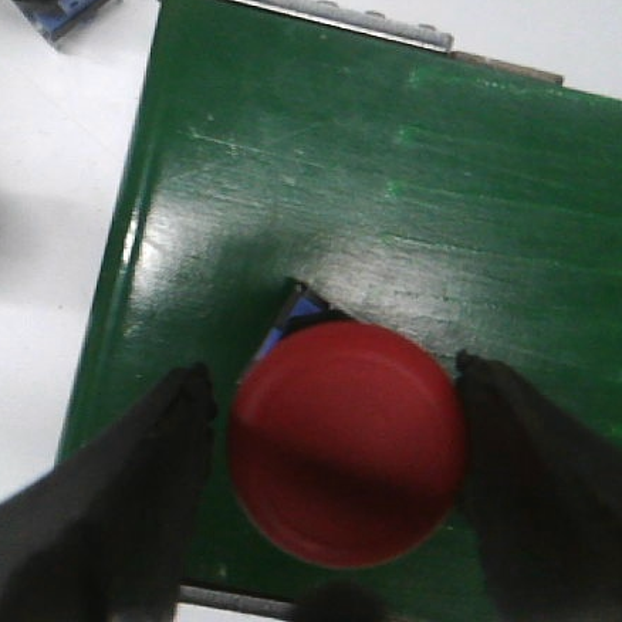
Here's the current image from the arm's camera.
Width-wise, the red-capped button at pixel (348, 438) comes in at 3.8 cm.
